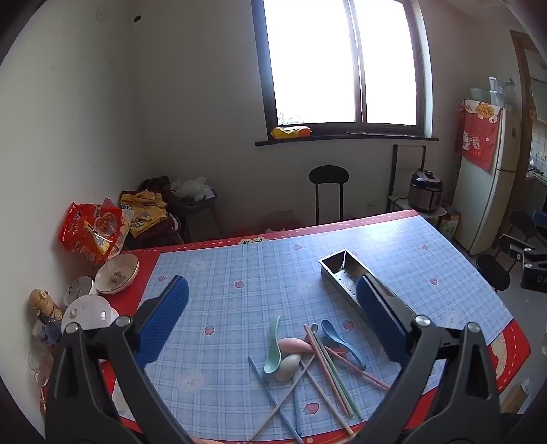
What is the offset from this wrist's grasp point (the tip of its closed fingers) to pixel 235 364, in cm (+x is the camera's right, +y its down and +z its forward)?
(-8.1, 27.1, 23.3)

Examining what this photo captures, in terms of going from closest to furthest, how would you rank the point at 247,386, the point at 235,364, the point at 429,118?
the point at 247,386 < the point at 235,364 < the point at 429,118

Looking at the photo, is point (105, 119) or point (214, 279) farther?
point (105, 119)

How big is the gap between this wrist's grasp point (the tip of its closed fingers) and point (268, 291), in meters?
0.438

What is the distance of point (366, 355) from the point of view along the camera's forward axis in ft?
1.126

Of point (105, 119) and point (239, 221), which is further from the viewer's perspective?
point (239, 221)

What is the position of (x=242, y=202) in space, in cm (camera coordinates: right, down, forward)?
(-21.1, -12.4, 145.4)

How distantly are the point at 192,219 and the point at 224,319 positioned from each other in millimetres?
1066

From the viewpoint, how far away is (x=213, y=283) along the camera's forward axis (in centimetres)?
57.6

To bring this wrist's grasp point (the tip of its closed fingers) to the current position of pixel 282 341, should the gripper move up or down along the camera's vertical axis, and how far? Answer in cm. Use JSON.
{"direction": "down", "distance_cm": 22.5}

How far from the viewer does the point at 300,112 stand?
1.339 metres

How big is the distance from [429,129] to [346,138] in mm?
923

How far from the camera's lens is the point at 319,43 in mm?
1066

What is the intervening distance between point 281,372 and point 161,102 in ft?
4.832

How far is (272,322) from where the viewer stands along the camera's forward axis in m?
0.454

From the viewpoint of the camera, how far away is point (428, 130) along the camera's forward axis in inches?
54.53

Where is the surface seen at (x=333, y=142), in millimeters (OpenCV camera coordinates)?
(409, -530, 1333)

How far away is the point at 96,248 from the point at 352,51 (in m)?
1.874

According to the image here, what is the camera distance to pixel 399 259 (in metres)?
0.567

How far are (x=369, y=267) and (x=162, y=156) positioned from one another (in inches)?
52.91

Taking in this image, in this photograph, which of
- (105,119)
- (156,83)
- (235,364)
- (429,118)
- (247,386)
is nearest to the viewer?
(247,386)

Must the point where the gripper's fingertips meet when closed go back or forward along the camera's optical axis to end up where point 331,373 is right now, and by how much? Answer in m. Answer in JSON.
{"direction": "forward", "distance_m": 0.187}

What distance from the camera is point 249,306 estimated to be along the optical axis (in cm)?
50.0

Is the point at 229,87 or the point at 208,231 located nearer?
the point at 229,87

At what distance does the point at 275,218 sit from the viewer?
1.511m

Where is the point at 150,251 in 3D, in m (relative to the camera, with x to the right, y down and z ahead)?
(-0.491, 0.127, 0.733)

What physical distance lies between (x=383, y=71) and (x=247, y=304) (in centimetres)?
183.7
